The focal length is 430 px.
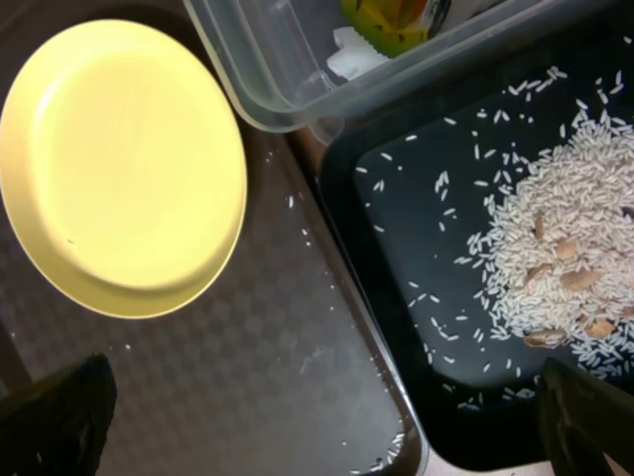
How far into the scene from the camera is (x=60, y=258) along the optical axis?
12.04 inches

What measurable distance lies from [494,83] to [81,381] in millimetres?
221

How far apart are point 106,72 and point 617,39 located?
0.953 ft

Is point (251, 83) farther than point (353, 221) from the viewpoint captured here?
No

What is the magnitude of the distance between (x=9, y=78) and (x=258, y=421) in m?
0.297

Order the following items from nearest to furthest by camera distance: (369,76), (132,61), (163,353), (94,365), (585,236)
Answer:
1. (94,365)
2. (369,76)
3. (585,236)
4. (132,61)
5. (163,353)

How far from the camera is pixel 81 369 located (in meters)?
0.085

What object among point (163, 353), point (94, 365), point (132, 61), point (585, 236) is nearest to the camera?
point (94, 365)

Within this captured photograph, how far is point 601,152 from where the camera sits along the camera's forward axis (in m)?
0.211

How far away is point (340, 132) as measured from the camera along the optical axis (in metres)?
0.243

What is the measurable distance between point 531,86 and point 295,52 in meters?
0.127

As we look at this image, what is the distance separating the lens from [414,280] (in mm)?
248

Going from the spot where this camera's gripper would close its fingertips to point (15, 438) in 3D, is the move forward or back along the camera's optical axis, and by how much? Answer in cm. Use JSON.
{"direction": "back", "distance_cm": 2.8}

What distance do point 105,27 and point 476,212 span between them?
0.808 feet

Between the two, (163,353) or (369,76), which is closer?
(369,76)

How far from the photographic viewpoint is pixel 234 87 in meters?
0.155

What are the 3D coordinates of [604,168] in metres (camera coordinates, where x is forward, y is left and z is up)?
(0.211, -0.143, 0.035)

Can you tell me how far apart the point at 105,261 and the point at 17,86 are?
0.415 ft

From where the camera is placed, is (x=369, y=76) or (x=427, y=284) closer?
(x=369, y=76)

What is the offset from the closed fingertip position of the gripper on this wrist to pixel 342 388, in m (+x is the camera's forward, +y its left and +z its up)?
(0.177, -0.016, -0.061)

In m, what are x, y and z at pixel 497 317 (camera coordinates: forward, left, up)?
(0.239, -0.101, -0.045)

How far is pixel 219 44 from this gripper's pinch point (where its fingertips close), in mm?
127

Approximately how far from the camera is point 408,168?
0.781 feet

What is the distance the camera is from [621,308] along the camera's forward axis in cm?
22.0

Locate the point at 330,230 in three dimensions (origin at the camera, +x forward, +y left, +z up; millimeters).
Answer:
(255, -8, 4)

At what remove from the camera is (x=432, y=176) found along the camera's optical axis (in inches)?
9.26

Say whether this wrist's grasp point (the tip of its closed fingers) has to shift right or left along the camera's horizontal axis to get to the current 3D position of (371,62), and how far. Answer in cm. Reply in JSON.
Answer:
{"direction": "right", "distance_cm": 2.5}
